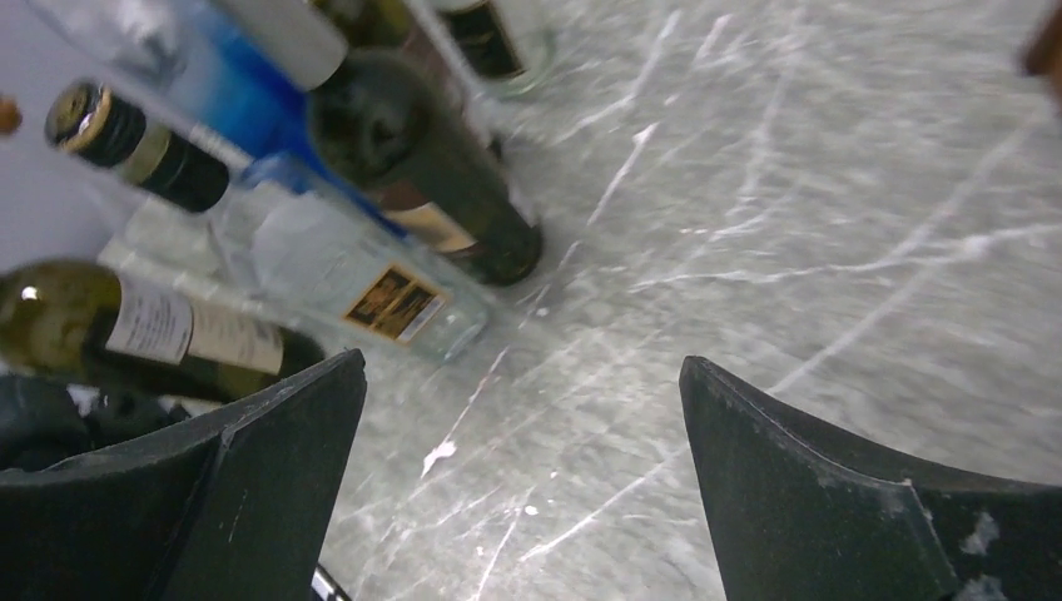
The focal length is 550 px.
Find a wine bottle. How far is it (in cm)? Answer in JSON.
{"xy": [100, 331], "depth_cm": 30.4}
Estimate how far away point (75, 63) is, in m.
0.544
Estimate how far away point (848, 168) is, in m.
0.375
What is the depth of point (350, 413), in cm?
13.9
